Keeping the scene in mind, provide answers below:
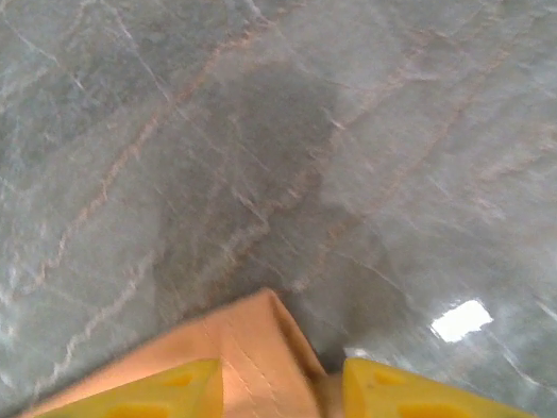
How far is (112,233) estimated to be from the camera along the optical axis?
9.5 centimetres

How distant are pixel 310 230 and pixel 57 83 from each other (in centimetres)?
6.3

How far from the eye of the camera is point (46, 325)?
99mm

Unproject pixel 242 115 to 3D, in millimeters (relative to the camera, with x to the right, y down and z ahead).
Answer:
(-8, -20, 90)

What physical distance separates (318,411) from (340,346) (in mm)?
19

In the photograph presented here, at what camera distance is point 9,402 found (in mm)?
103

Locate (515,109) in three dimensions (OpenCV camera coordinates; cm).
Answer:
(5.2, -2.2, 9.1)

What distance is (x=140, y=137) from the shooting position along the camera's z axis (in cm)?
9.0

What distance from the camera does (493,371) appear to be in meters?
0.10

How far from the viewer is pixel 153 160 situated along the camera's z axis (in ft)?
0.30

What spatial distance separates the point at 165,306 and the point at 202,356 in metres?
0.01

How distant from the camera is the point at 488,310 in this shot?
0.332 ft

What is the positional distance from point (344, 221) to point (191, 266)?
3.7 cm

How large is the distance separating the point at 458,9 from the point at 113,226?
3.46 inches

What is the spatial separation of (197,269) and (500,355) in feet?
0.26

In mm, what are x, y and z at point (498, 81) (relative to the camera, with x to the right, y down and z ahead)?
(47, -28, 90)

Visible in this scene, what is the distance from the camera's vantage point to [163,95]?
0.09 m

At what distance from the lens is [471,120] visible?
3.59 inches
